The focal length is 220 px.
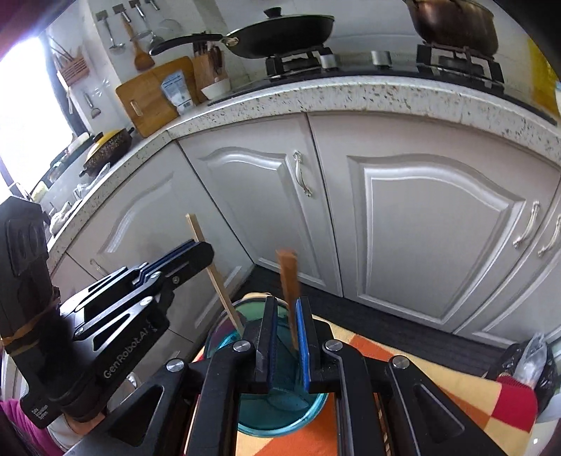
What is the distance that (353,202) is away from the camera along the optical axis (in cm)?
40.3

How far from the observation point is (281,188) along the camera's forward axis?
19.16 inches

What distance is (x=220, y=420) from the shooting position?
43mm

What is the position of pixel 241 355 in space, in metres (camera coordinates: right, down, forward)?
(-0.015, 0.040, 0.072)

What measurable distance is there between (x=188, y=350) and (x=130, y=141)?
935 millimetres

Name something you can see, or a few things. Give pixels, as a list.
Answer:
- orange patterned cloth (466, 404)
- fork (288, 277)

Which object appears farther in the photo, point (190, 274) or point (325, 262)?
point (325, 262)

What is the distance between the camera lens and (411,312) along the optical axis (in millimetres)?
586

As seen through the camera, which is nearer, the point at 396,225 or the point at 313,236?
the point at 396,225

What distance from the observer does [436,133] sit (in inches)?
7.99

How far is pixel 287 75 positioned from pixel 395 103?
35.8 centimetres

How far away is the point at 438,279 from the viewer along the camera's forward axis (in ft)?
1.342

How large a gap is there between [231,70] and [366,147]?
0.838m

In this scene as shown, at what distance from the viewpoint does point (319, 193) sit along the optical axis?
43.3 centimetres

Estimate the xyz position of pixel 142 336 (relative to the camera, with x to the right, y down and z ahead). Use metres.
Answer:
(-0.064, 0.040, 0.078)

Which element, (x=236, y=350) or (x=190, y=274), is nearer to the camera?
(x=236, y=350)

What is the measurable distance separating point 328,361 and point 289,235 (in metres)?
0.574

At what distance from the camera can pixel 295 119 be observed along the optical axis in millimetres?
315
